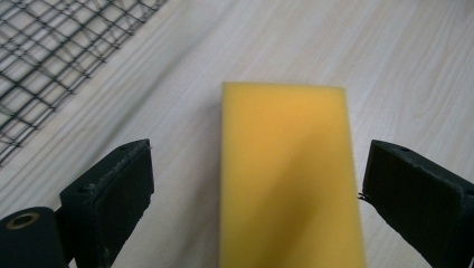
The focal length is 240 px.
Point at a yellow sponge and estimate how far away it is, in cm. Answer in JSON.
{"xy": [290, 222], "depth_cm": 11.3}
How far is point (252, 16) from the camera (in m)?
0.178
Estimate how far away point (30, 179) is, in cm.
13.3
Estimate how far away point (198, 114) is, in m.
0.154
